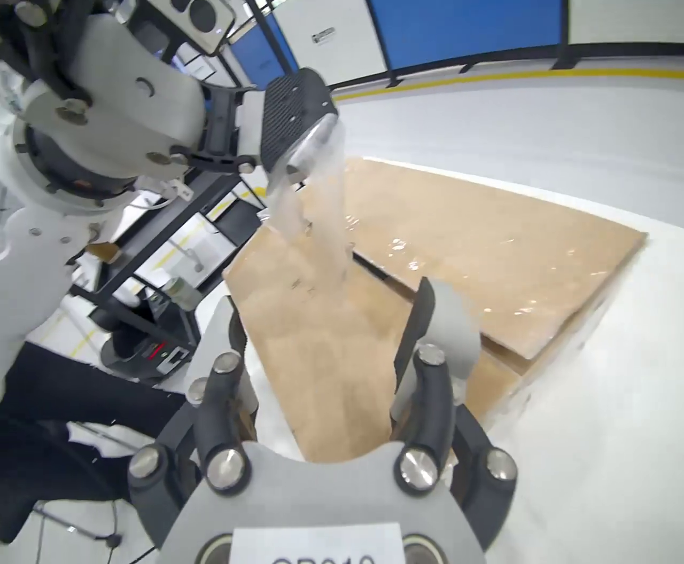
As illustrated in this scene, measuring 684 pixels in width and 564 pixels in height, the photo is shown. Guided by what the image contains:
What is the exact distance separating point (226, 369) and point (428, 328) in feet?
0.209

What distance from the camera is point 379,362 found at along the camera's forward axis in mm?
168

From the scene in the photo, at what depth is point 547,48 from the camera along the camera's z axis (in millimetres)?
1554

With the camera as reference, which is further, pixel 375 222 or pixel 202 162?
pixel 375 222

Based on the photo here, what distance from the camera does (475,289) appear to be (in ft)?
0.524

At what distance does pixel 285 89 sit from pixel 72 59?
9.1 centimetres

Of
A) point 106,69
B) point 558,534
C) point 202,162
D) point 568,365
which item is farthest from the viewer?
point 568,365

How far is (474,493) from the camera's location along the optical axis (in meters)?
0.063

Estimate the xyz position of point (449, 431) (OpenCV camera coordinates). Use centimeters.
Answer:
(2.8, 3.7, 6.3)

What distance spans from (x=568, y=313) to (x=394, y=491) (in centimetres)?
13.6

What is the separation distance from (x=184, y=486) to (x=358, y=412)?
0.370 feet

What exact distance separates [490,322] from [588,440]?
18.8 cm

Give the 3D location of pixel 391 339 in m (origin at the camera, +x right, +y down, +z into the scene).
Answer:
(0.037, 0.041, 0.172)

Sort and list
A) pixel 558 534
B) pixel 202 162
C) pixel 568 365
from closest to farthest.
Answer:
pixel 202 162 < pixel 558 534 < pixel 568 365

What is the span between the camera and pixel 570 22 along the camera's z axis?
1347 millimetres

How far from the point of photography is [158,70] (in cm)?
11.0

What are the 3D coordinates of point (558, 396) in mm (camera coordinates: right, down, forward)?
(215, 112, 237)

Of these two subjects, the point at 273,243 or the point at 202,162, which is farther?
the point at 273,243

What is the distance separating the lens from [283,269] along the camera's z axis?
0.281m

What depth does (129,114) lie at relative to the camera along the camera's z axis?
0.108m

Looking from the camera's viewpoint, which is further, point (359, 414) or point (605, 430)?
point (605, 430)

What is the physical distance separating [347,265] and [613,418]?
10.69 inches

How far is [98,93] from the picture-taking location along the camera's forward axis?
9.6cm
